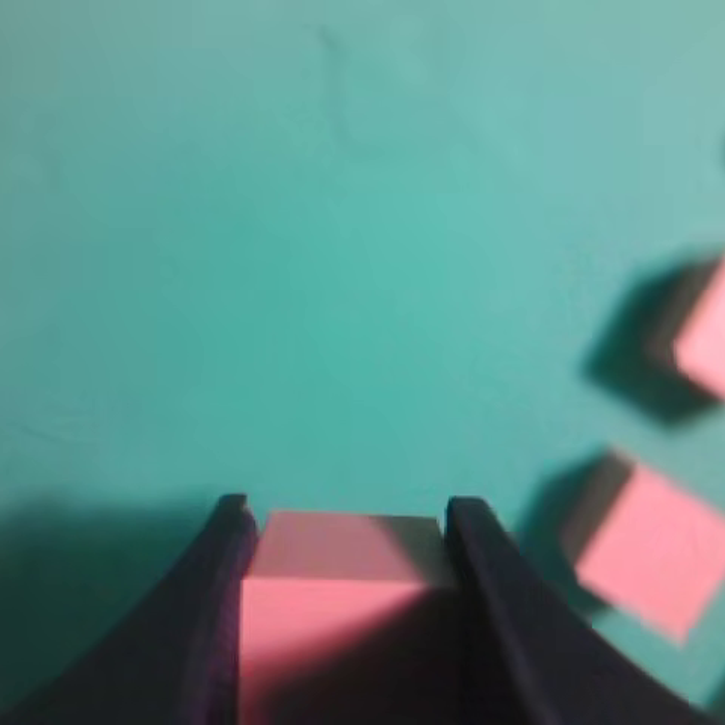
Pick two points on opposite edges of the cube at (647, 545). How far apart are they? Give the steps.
True size ≈ 3.3 cm
Edge pixels: (611, 603), (684, 489)
Apparent size = √((684 − 611)² + (603 − 489)²) = 135 px
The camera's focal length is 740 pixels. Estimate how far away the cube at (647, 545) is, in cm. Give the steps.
Depth = focal length × true size / apparent size = 740 × 3.3 / 135 = 18.1 cm
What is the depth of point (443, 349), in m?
0.212
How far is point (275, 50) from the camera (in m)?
0.210
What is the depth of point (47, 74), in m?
0.217
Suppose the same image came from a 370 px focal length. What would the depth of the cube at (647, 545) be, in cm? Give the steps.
Depth = focal length × true size / apparent size = 370 × 3.3 / 135 = 9.0 cm
